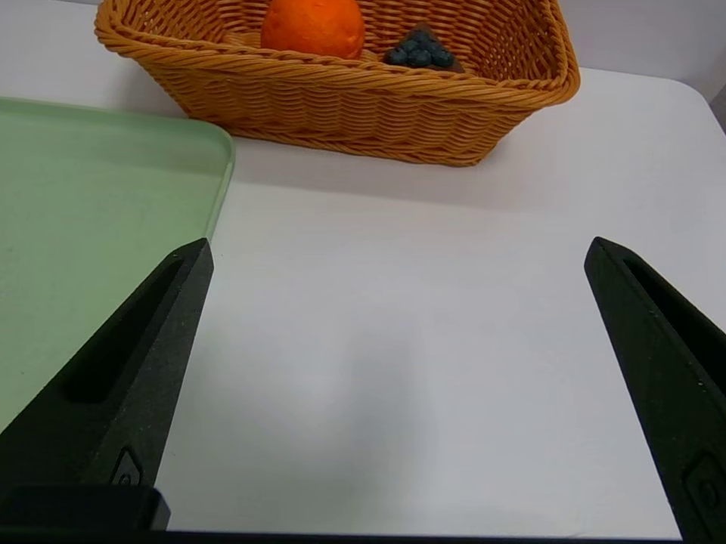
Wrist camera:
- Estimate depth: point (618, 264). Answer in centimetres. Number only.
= 11.2
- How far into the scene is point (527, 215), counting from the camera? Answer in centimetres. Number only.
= 35.5
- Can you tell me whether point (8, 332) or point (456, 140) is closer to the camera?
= point (8, 332)
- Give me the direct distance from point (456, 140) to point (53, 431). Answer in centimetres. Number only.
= 31.4
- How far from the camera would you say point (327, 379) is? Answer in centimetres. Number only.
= 25.9
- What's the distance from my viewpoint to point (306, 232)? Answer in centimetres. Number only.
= 32.2
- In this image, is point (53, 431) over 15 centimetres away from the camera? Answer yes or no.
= no
